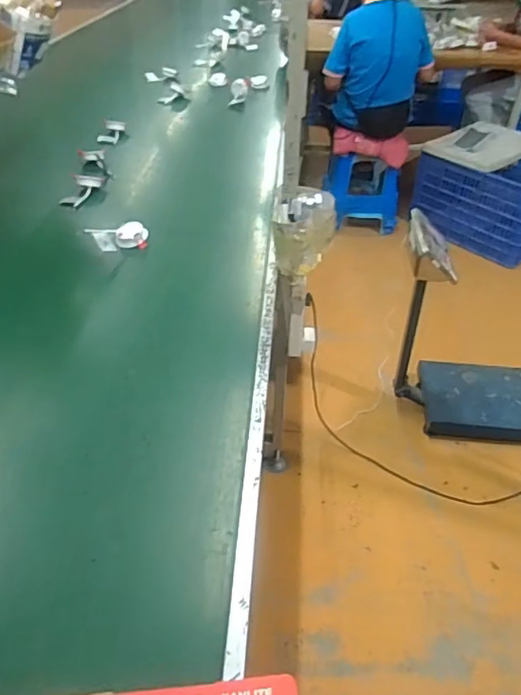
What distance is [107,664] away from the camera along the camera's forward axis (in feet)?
1.95

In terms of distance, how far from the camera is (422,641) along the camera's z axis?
1266mm

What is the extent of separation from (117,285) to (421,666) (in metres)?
1.10

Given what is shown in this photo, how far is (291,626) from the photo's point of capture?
51.13 inches

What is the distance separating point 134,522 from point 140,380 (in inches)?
12.36

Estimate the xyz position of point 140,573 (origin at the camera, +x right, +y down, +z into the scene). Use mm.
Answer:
(-147, 277, 664)

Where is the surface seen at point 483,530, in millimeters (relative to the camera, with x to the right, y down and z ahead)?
(608, 500, 1481)

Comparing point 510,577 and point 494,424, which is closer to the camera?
point 510,577

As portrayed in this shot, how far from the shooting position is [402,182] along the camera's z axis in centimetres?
277.3

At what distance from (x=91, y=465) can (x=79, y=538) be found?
0.11 meters

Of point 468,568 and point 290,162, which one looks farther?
point 468,568

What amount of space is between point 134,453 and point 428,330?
6.111 feet

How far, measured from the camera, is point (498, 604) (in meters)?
1.32

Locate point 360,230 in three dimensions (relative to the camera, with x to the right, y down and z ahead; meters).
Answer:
(0.526, -0.614, 2.838)

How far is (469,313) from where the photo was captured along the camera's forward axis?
2.31m

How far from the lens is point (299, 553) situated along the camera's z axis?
55.98 inches

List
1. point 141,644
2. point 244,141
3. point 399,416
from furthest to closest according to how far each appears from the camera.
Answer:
point 244,141 → point 399,416 → point 141,644

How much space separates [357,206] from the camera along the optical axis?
106.82 inches

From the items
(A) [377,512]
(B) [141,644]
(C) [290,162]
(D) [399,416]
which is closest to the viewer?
(B) [141,644]

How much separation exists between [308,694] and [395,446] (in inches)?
29.20

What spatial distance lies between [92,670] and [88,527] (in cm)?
17.4

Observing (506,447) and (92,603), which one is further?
(506,447)

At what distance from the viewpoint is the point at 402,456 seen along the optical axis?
1657mm
